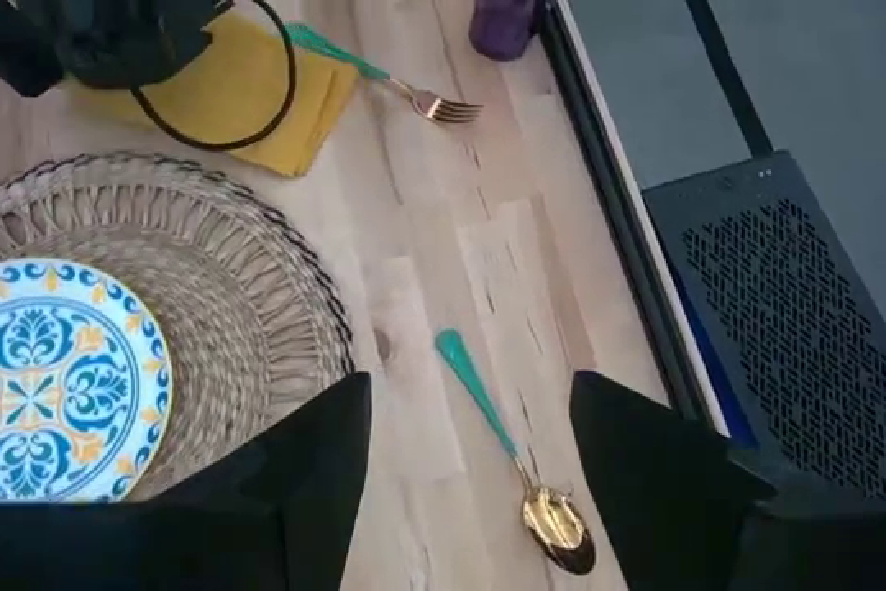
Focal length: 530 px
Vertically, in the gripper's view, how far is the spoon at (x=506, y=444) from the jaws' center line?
19.8 cm down
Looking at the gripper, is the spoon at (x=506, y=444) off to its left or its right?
right
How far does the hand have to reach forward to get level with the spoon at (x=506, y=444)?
25.5 cm
